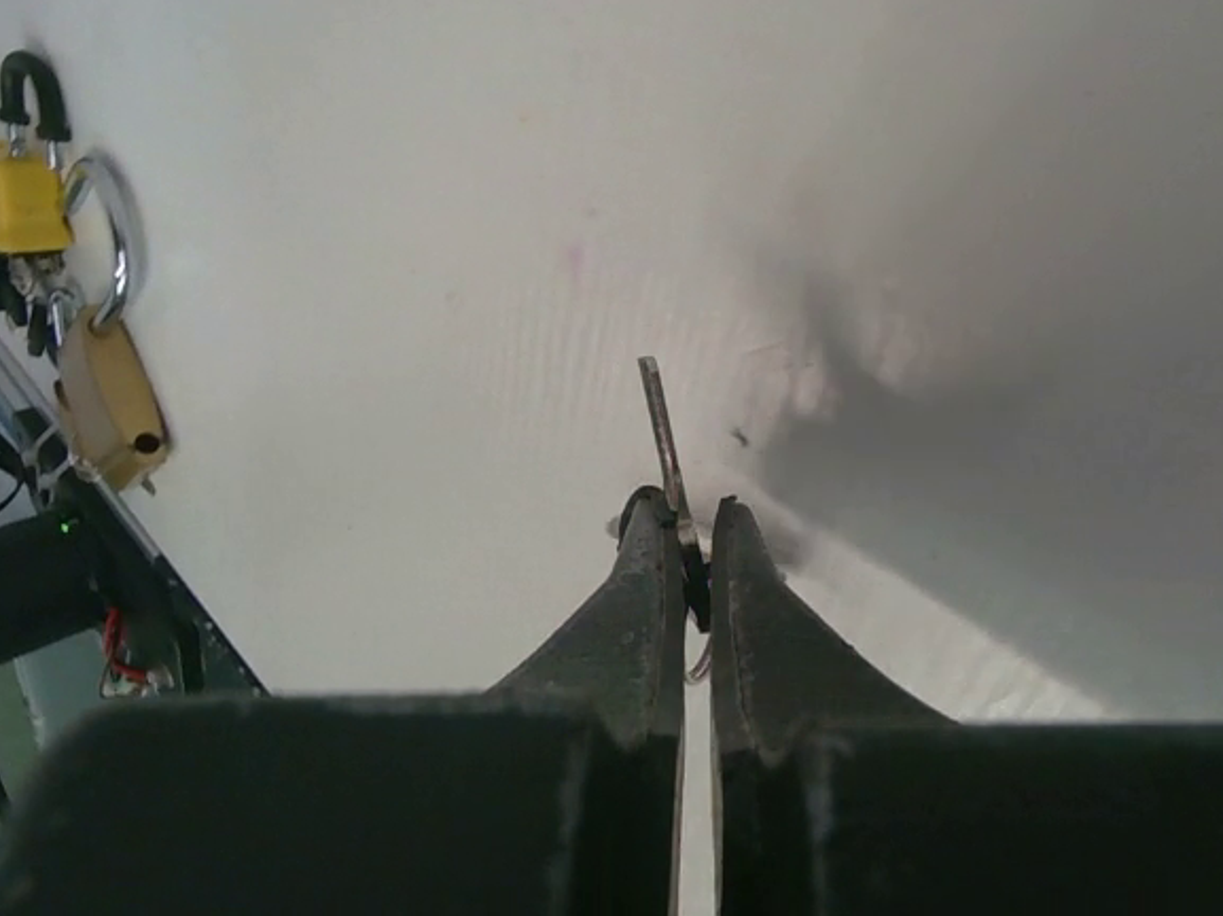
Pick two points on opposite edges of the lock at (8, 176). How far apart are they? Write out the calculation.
Physical size ~ 7.4 cm
Endpoints: (8, 56), (8, 255)
Size in the image = 255 - 56 = 199 px
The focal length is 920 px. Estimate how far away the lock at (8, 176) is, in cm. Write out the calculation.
Distance from the camera = focal length * physical size / size in the image = 920 * 7.4 / 199 = 34.2 cm
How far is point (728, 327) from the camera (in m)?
0.152
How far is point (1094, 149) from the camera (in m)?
0.107
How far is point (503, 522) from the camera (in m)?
0.215
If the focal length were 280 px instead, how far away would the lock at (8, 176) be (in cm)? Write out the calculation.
Distance from the camera = focal length * physical size / size in the image = 280 * 7.4 / 199 = 10.4 cm
